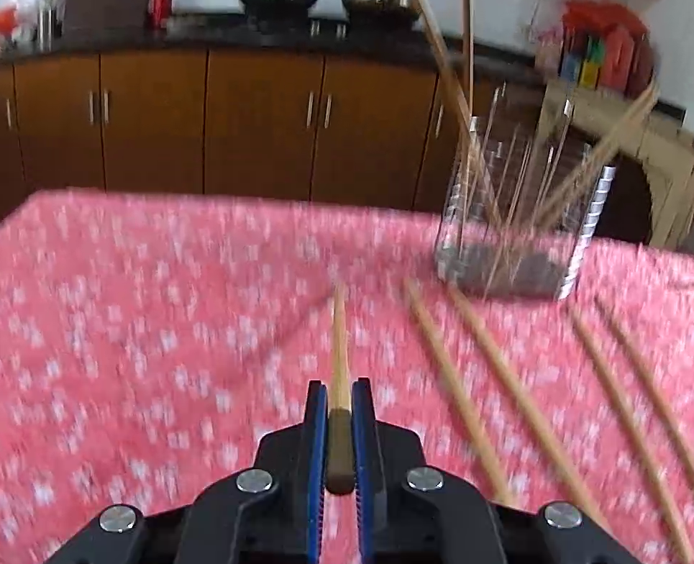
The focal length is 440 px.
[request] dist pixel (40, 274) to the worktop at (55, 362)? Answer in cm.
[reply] 11.2
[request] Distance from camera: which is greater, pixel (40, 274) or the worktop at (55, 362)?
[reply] pixel (40, 274)
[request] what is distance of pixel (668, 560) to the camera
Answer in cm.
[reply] 16.4
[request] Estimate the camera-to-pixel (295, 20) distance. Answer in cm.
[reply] 140.8
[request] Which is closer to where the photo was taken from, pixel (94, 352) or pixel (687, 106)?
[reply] pixel (94, 352)
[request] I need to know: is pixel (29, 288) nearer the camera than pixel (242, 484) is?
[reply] No
